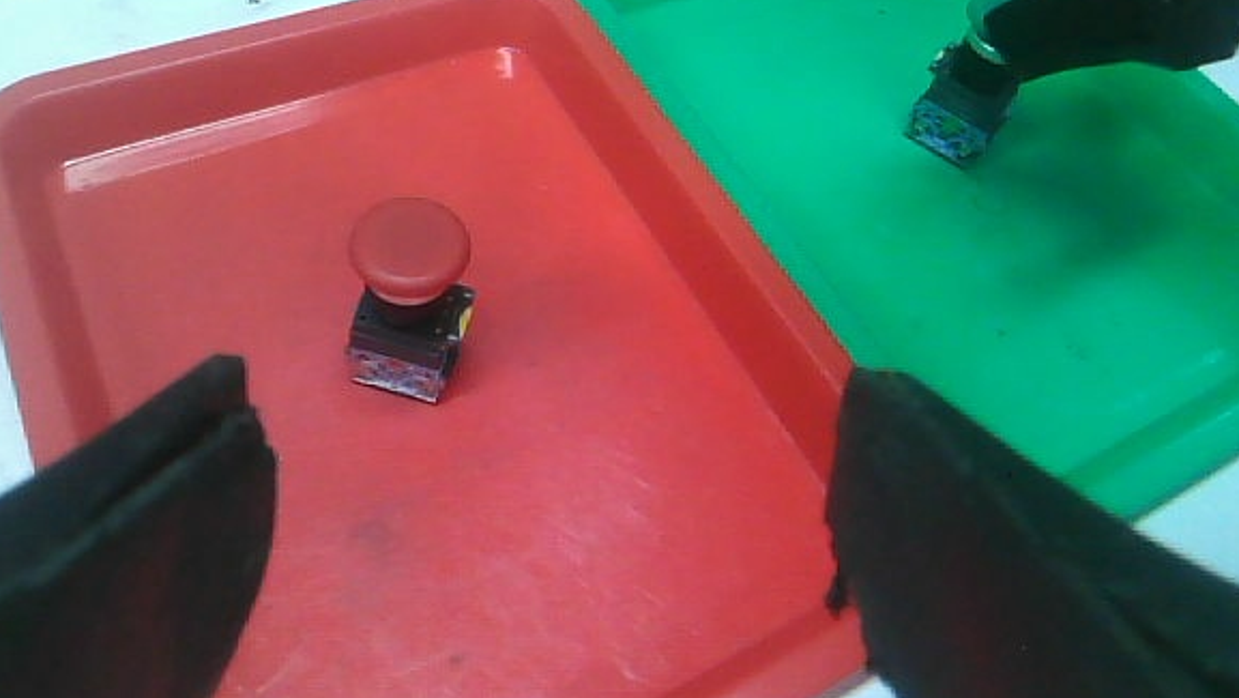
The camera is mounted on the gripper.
Where, right or left, would the green tray located at <1063, 284> be in a left-right mirrored copy of the picture?
left
Where should a text box go to avoid covering the green tray located at <1063, 284>, left or right?
left
